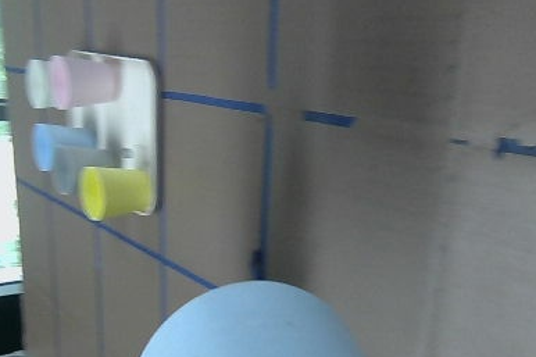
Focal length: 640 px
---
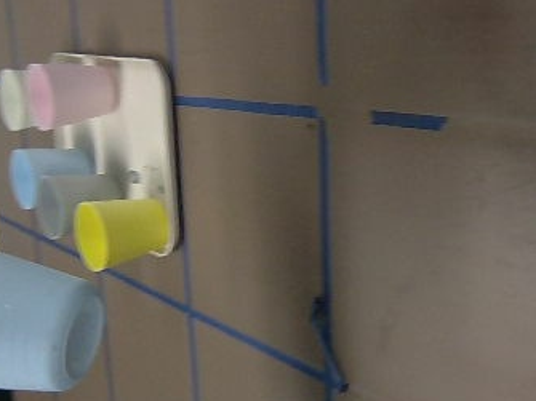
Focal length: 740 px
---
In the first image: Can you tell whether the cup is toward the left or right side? Left.
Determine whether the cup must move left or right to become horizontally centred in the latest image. Right.
